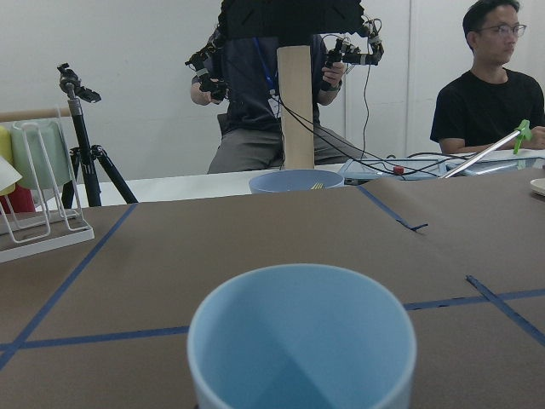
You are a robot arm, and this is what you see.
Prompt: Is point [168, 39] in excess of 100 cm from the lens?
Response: yes

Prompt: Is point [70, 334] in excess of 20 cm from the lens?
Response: yes

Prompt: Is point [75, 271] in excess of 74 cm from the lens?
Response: no

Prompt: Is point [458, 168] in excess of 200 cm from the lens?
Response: no

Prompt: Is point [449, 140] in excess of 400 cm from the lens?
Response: no

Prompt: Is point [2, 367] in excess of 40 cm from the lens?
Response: no

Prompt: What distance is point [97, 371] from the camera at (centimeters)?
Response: 28.4 cm

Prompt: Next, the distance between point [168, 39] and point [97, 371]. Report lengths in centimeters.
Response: 237.4 cm

